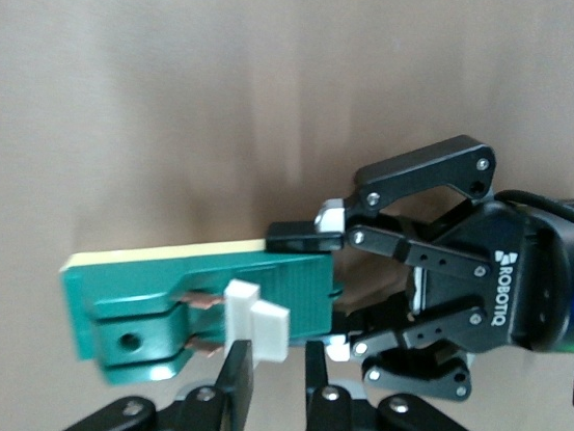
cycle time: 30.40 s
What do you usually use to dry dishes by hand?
A dish towel

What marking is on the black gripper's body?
White ROBOTIQ lettering and logo

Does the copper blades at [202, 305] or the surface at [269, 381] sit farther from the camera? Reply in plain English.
The farther one is the surface at [269, 381].

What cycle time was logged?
30.40 s

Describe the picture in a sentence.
A black Robotiq gripper holds a green part with copper-coloured contacts and a white piece, with another gripper's black fingers at the bottom edge, against a plain brownish background.

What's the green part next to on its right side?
It's next to the black Robotiq gripper, whose fingers are at its right end.

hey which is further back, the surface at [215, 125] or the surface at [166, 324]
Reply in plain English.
The surface at [215, 125] is the farther one.

